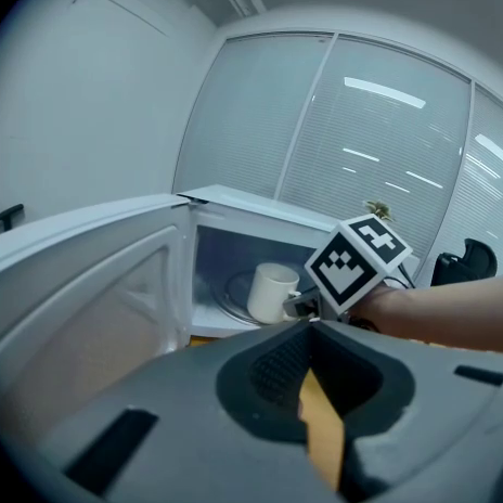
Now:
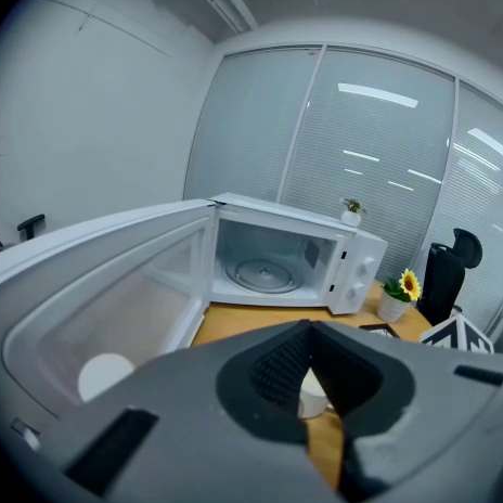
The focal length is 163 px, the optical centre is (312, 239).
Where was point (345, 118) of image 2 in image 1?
[351, 115]
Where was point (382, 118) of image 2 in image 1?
[390, 118]
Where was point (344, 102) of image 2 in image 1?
[349, 98]
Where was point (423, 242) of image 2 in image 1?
[430, 250]
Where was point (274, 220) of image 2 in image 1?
[280, 230]
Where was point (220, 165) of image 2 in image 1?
[212, 160]
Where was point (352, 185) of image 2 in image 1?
[357, 188]
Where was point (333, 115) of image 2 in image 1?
[338, 111]
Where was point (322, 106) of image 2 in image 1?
[327, 101]
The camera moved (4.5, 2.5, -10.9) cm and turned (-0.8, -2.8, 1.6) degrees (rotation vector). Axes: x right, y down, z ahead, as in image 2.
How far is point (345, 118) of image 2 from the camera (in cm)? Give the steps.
Same point in image 1: (351, 115)
Lens distortion: too large to triangulate
Depth by eye ≈ 99.8 cm
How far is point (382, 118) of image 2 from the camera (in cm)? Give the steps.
Same point in image 1: (390, 118)
Lens distortion: too large to triangulate
Depth by eye ≈ 94.3 cm
